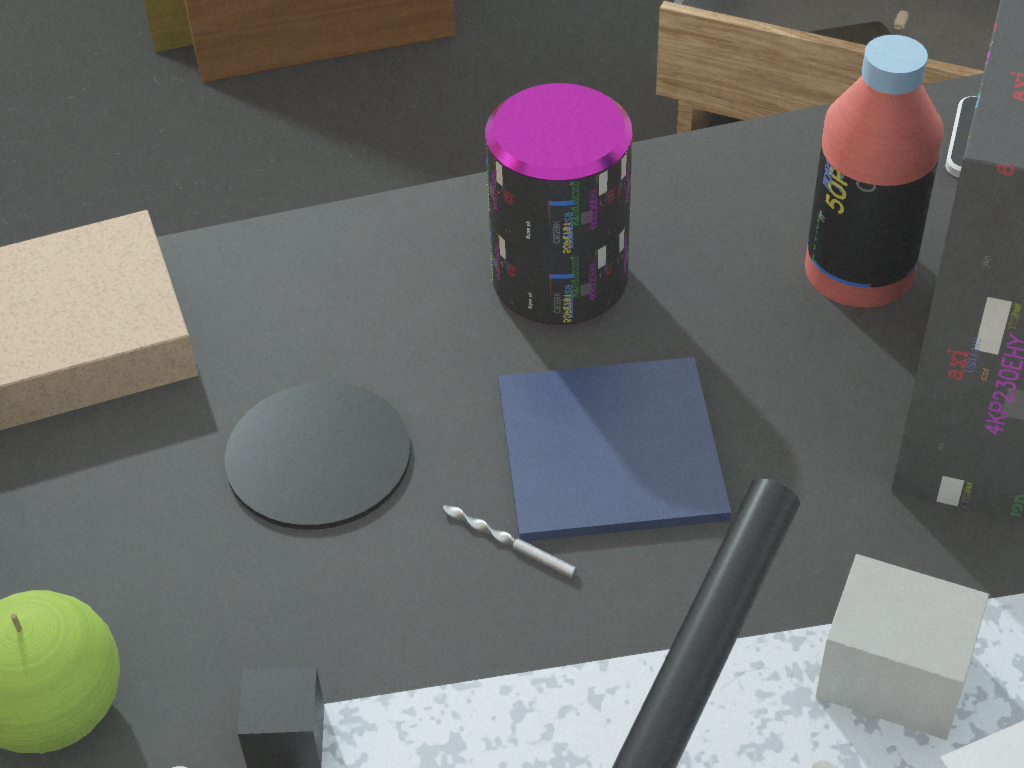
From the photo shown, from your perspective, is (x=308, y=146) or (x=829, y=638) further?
(x=308, y=146)

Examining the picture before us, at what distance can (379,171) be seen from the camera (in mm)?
2121

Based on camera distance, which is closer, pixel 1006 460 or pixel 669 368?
pixel 1006 460

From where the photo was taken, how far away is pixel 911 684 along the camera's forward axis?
739 millimetres

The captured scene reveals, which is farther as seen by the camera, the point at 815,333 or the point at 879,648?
the point at 815,333

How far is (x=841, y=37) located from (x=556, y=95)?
3.288 feet

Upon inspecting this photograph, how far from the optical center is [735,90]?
1.73 metres

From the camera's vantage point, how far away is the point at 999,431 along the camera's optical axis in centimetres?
79.6

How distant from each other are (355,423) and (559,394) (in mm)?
105

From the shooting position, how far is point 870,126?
2.808 ft

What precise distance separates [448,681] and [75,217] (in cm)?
142.5

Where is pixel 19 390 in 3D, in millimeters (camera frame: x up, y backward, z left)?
(-3, -877, 248)

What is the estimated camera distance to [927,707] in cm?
74.6

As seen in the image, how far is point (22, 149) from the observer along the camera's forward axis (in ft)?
7.11

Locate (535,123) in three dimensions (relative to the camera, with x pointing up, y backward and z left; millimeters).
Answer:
(131, -873, -12)

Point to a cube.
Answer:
(281, 718)

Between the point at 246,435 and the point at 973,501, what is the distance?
14.18 inches

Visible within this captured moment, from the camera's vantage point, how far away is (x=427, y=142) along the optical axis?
215.5 cm

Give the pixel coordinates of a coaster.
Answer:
(317, 455)
